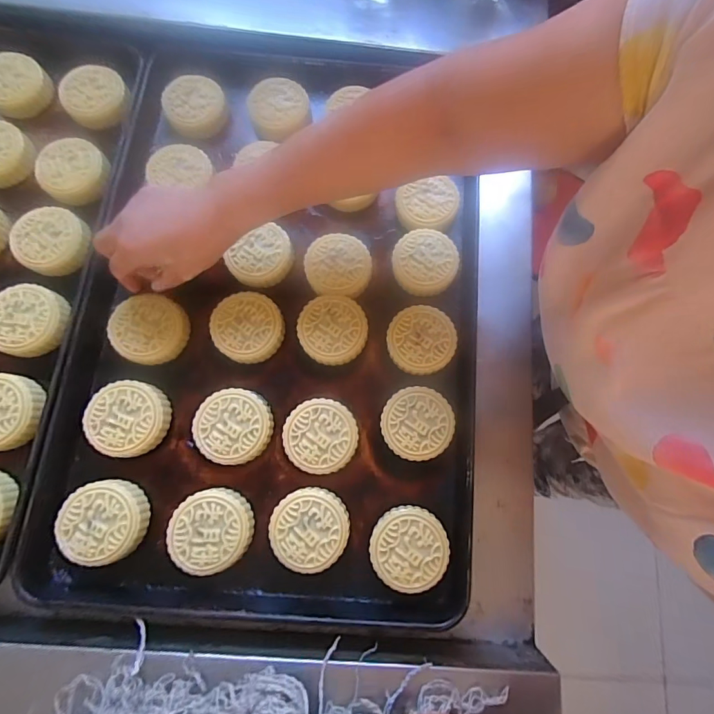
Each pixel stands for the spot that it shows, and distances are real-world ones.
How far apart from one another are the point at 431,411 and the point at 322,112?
0.376m

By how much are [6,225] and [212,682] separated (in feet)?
1.640

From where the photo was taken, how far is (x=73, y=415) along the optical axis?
0.425m

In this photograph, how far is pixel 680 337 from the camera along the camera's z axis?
22.7 cm

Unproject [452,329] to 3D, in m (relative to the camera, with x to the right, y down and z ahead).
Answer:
(0.101, -0.030, 0.420)

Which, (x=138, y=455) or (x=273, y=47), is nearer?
(x=138, y=455)

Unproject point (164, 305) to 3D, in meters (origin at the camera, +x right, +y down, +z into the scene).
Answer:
(-0.195, -0.055, 0.447)

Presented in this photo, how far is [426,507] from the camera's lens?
1.339ft

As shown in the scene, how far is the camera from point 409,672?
357 mm

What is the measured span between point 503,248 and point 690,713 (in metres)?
1.414

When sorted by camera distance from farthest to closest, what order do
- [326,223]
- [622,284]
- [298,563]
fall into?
[326,223] → [298,563] → [622,284]

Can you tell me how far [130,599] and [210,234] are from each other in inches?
12.92

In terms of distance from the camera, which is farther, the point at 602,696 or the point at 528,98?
the point at 602,696

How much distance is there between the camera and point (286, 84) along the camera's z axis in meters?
0.486

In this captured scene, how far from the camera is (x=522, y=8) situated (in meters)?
0.490

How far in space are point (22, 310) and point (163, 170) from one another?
0.656 ft

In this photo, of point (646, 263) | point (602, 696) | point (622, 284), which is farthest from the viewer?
point (602, 696)

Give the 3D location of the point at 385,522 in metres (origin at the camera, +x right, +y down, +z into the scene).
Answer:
(0.030, 0.151, 0.386)

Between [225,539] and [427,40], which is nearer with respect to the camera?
[225,539]

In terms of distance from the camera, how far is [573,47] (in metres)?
0.210

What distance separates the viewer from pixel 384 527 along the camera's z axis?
384mm

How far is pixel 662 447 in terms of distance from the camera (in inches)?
9.42

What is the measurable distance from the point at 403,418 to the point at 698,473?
0.235 meters
